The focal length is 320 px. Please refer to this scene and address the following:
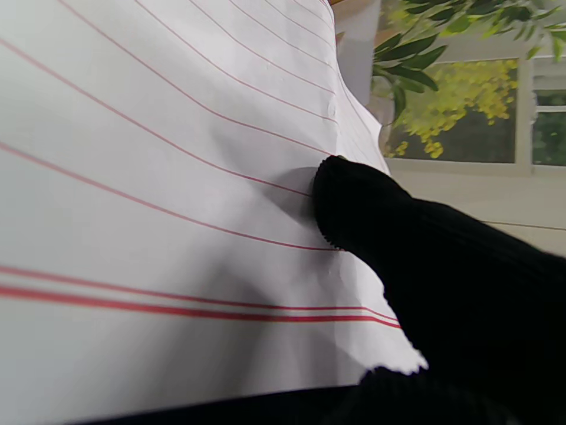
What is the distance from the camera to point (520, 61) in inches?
19.00

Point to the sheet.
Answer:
(121, 177)

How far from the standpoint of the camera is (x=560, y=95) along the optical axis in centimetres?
46.1

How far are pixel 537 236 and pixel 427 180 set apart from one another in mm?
154

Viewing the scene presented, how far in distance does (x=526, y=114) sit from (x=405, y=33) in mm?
226

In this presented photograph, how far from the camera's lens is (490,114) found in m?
0.480

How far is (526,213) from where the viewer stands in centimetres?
44.6

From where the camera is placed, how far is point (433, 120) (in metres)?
0.499

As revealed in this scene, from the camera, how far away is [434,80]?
50.9cm

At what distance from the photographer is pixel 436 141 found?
0.496 meters

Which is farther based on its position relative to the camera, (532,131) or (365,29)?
(365,29)

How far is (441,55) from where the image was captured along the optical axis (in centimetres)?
51.4

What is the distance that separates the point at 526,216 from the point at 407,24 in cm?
35.7

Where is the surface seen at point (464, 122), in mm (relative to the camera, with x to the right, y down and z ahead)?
(268, -133, 487)

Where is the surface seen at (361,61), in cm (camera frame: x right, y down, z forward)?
(13.3, -25.8, 55.4)

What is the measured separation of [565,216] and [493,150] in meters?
0.123
